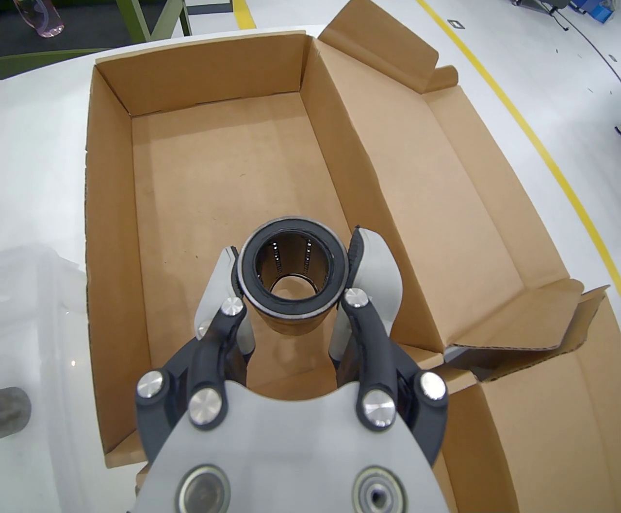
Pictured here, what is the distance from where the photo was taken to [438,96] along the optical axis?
0.335 metres

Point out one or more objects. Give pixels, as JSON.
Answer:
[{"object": "cylindrical bearing", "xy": [293, 321]}]

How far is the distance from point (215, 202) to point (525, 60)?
2645 millimetres

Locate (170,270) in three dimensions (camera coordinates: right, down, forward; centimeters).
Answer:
(-12.0, 2.1, 21.2)

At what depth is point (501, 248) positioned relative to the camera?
0.266 meters

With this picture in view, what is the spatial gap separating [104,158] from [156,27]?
62.4 centimetres

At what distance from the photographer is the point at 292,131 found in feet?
0.882

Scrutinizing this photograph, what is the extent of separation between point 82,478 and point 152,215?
0.227 m

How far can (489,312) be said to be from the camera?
0.192 m

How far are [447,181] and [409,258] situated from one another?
14.1 centimetres

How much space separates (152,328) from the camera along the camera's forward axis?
19.6 centimetres

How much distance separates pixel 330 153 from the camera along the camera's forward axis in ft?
0.801

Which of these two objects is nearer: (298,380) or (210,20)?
(298,380)

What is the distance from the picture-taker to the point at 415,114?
0.920ft

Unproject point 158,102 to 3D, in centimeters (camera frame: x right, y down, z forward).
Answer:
(-16.0, -16.2, 25.1)

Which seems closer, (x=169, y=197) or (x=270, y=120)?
(x=169, y=197)

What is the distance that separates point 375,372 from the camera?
0.065m

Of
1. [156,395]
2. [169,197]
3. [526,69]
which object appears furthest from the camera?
[526,69]
